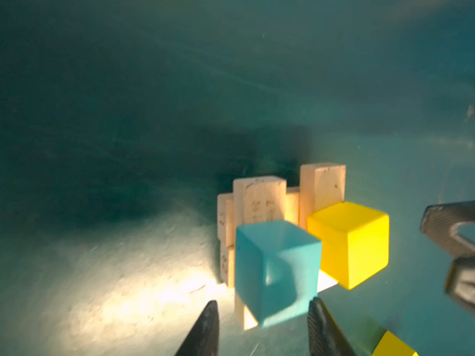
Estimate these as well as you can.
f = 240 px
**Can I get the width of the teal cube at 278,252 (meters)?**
Maybe 0.039 meters.

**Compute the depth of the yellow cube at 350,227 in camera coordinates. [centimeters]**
It's roughly 12.0 centimeters from the lens.

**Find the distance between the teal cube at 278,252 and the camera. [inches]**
The camera is 3.8 inches from the teal cube at 278,252.

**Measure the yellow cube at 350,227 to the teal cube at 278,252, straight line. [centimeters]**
Just about 4.4 centimeters.

